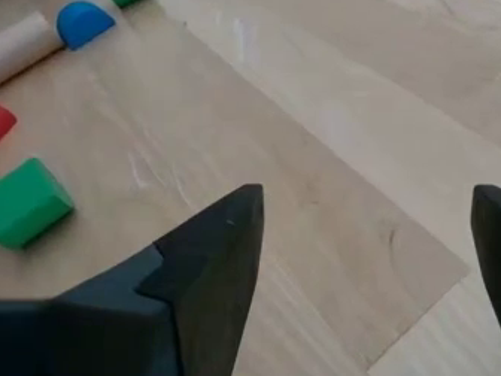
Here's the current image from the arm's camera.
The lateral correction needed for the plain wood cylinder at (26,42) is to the left.
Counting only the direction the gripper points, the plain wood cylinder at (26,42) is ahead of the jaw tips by 24.6 centimetres.
